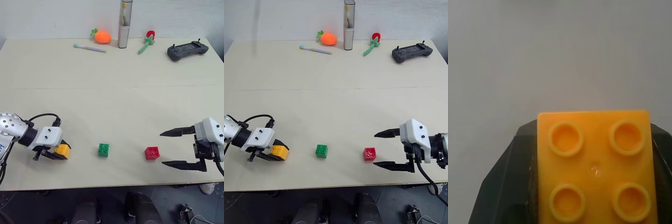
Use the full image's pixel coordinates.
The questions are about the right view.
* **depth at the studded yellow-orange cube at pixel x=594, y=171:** 0.070 m.
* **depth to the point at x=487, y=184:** 0.063 m.
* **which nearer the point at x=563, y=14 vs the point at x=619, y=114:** The point at x=619, y=114.
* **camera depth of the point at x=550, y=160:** 0.071 m.
